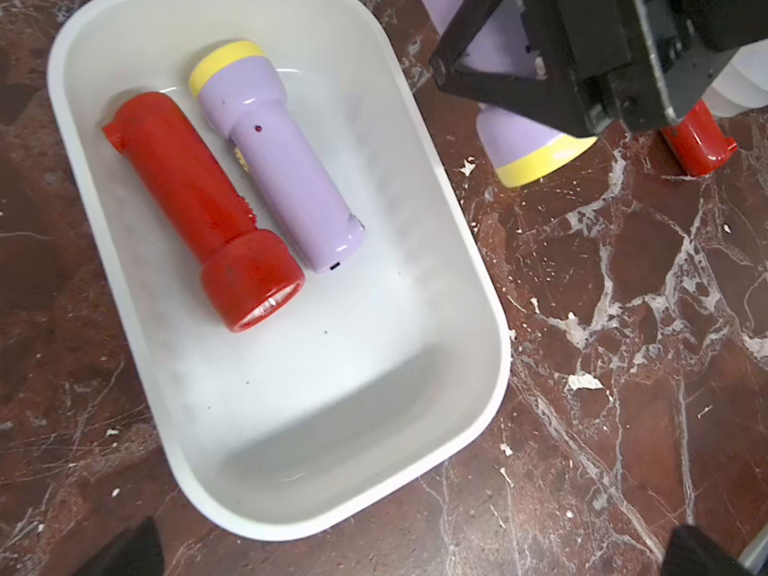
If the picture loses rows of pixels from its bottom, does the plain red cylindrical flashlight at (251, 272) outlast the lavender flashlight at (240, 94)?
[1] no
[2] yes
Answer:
[1]
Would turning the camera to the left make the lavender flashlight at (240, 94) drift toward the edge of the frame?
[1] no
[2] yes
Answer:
[1]
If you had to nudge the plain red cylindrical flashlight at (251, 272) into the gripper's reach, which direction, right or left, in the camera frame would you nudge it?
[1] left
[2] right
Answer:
[2]
